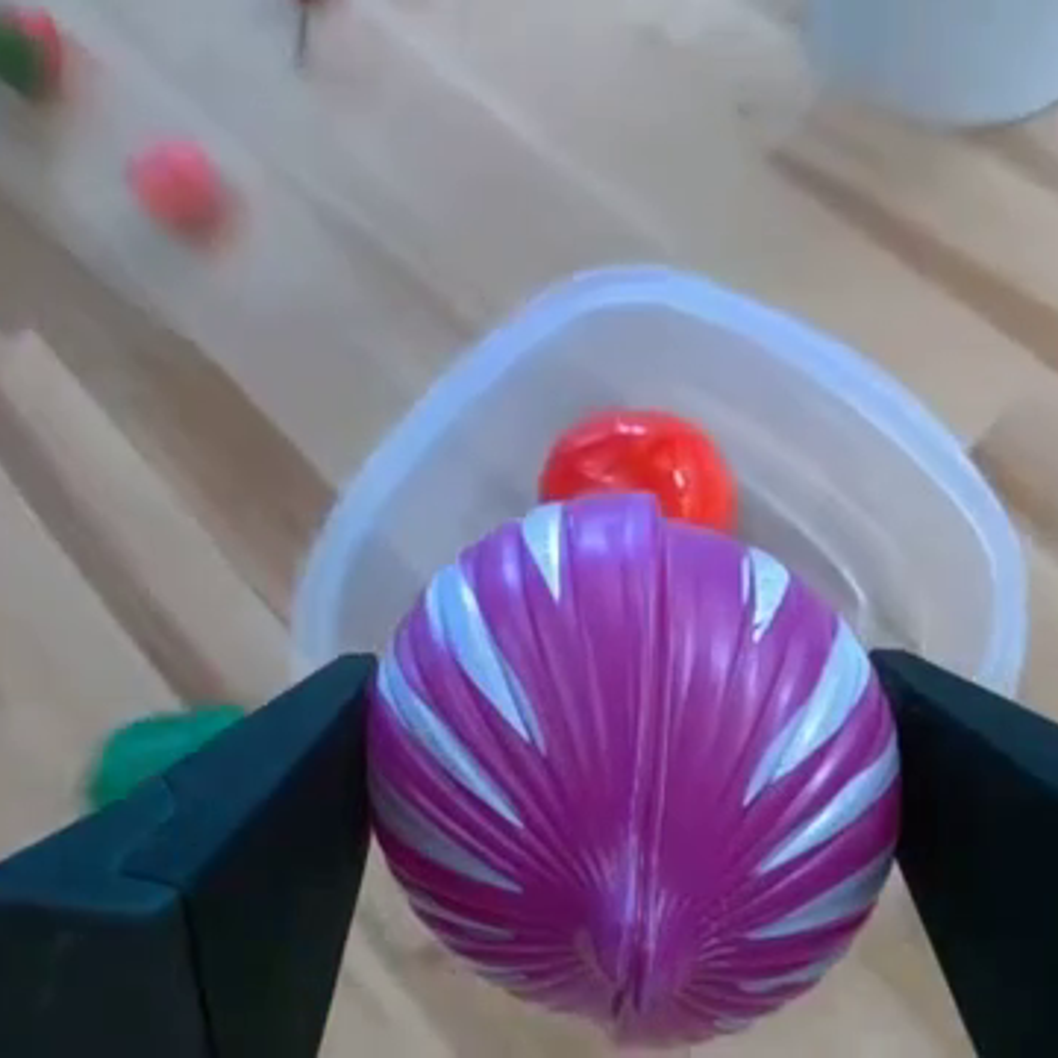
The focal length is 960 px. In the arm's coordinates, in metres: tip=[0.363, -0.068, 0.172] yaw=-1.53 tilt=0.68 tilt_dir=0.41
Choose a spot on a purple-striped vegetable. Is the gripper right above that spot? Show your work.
Purple-striped vegetable: at (633, 756)
Spot straight below the gripper: (632, 698)
Error right in the picture ≈ 0.005 m
Error up in the picture ≈ -0.007 m
Picture right, in the arm's axes = (cos(yaw), sin(yaw)) = (cos(-1.53), sin(-1.53)) = (0.041, -0.999)
Picture up, in the arm's axes = (-sin(yaw), cos(yaw)) = (0.999, 0.041)
Move = error right × picture right + error up × picture up = 0.005 × (0.041, -0.999) + (-0.007) × (0.999, 0.041) = (-0.007, -0.005) m
Goal = tip + move = (0.363, -0.068) + (-0.007, -0.005) = (0.356, -0.073) m
Distance to move = √((-0.007)² + (-0.005)²) = 0.009 m
Lined up (within 0.02 m)? 0.009 < 0.02, so yes
